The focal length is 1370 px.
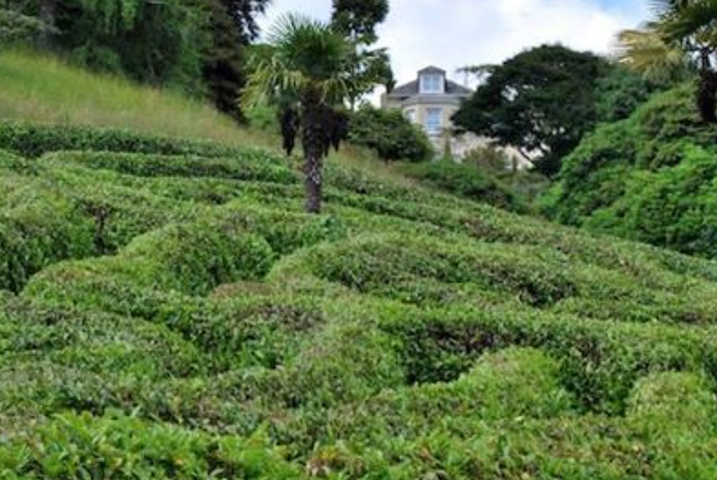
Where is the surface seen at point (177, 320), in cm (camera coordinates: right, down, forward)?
(-120, 54, 907)

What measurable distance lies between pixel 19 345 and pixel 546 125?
39.2 metres

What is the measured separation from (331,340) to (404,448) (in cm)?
263

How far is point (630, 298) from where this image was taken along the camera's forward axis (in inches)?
519

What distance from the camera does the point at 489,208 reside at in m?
22.3

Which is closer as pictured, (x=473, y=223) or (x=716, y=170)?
(x=473, y=223)

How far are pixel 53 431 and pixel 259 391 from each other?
2.11 meters

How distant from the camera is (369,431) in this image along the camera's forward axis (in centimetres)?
647

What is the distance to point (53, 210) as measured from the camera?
1178cm

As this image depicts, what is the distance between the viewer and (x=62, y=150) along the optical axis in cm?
1961

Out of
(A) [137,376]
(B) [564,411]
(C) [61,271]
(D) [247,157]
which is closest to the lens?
(A) [137,376]

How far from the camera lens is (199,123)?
92.0 ft

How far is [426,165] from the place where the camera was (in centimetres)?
3534

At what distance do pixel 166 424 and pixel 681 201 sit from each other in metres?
23.8

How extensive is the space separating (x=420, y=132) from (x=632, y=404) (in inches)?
1231

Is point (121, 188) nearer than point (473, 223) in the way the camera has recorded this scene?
Yes

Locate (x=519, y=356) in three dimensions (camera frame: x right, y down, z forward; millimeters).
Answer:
(1015, 744, 8882)

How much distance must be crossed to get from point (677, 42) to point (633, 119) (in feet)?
65.0

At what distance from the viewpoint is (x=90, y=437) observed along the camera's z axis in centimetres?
524

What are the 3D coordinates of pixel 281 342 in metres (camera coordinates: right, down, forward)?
(-0.50, 0.66, 8.85)

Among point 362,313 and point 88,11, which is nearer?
point 362,313

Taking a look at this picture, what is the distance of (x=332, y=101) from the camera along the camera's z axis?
55.8 feet

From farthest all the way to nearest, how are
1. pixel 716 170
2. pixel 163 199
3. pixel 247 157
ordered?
pixel 716 170, pixel 247 157, pixel 163 199
